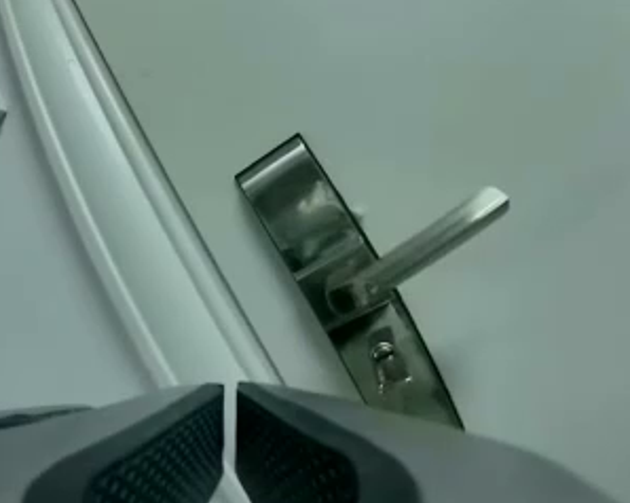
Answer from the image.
Query: Give me the depth of the point at 472,125. I need it in centimeters.
Result: 25.1 cm
Query: Depth reading at the point at 421,411? I need it in centimeters.
Result: 27.2 cm
Query: Where along the depth axis is the point at 307,170, counting from the camera? I need it in centimeters.
Result: 25.5 cm
Query: How far apart, point to point, are the point at 307,170 and the point at 130,233? I need it in centimeters.
Result: 17.9 cm
Query: how far the point at 472,125 from the point at 421,411
I need it in centimeters.
Result: 24.1 cm
Query: Guess how far the point at 155,142 is from the lens. I need it in centimeters.
Result: 27.2 cm
